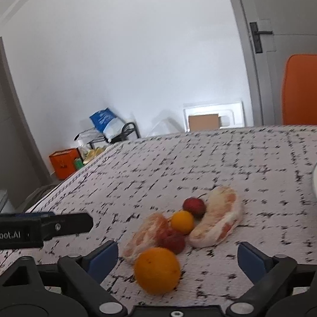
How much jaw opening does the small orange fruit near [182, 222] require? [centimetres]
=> 2.6 centimetres
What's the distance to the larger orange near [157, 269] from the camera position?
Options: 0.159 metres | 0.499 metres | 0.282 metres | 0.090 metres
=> 0.159 metres
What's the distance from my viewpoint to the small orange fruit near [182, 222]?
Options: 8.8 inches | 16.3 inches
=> 8.8 inches
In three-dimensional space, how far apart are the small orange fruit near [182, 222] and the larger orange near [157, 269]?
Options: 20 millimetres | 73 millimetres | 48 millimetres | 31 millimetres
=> 73 millimetres
